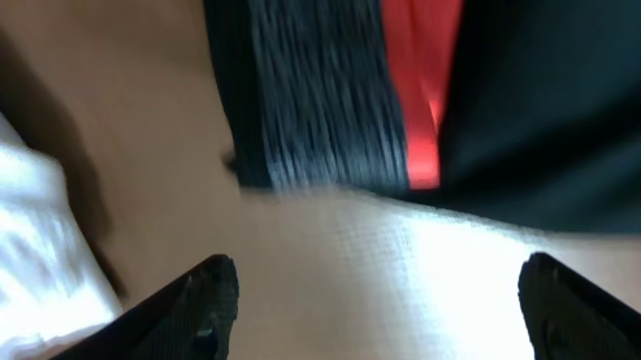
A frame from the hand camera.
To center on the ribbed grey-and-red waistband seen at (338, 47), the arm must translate left.
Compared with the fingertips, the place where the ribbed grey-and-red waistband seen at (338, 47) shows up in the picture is higher.
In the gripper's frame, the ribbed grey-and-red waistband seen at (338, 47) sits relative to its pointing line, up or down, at 4.0 centimetres up.
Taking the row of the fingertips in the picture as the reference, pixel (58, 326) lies below it.
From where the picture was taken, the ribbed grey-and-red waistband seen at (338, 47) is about 11.9 centimetres away.
